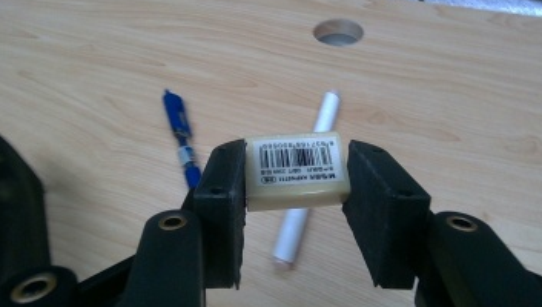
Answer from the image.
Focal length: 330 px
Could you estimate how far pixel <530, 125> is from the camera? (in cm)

About 24.3 centimetres.

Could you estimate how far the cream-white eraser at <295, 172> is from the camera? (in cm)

About 8.8 centimetres.

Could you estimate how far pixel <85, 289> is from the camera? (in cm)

About 6.1 centimetres.

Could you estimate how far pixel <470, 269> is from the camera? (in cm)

About 5.6 centimetres.

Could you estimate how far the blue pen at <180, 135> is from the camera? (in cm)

About 24.7 centimetres.

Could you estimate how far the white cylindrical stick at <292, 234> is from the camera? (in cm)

About 19.0 centimetres.

